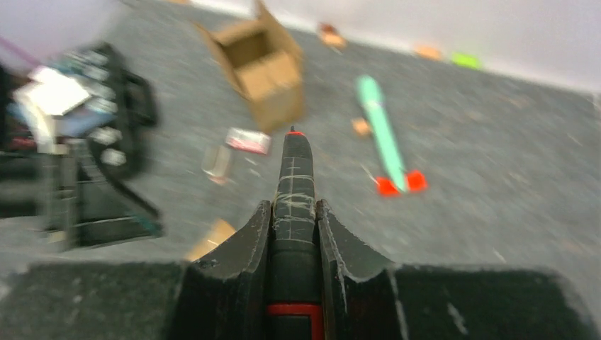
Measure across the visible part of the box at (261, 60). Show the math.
Actual size ≈ 20.2 cm
Endpoints: (239, 23), (297, 119)
Size in pixels = √((297 - 239)² + (119 - 23)²) = 112 px
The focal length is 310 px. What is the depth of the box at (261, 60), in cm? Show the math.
Distance = focal length · actual size / size in pixels = 310 · 20.2 / 112 = 55.9 cm
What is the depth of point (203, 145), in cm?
60.8
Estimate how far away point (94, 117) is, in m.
0.578
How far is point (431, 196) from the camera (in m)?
0.536
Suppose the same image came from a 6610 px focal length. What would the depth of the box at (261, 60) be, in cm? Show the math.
Distance = focal length · actual size / size in pixels = 6610 · 20.2 / 112 = 1192.2 cm
